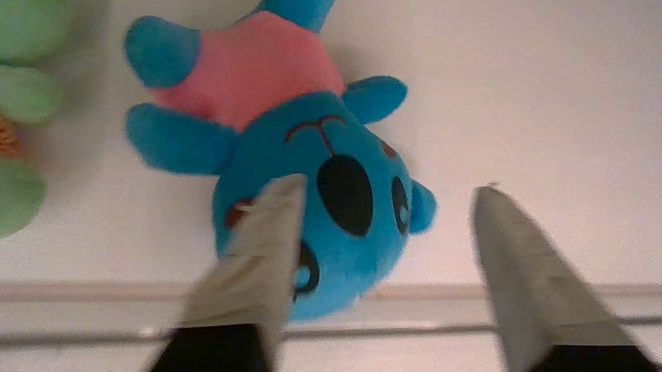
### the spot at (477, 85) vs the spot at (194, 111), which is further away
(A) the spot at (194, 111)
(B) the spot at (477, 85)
B

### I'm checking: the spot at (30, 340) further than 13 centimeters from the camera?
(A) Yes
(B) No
A

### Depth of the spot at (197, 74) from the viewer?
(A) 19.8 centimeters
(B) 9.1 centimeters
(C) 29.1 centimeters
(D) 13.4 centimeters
A

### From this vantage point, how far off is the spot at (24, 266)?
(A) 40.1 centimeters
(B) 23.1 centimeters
B

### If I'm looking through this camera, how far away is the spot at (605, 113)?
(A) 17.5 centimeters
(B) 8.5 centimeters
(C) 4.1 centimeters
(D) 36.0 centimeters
D

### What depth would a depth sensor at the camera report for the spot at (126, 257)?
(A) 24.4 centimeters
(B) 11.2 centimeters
A

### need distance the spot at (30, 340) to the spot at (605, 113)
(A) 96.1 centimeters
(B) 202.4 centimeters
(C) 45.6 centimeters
C

